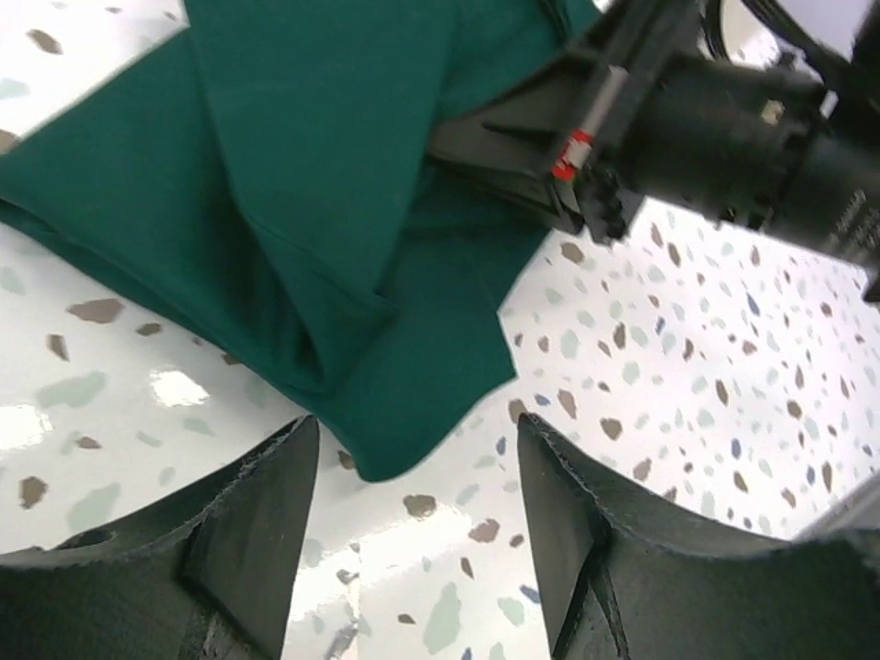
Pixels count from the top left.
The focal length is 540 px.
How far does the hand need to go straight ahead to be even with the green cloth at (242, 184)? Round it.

Approx. 0.08 meters.

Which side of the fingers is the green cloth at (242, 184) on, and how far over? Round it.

0.06 meters to the left.

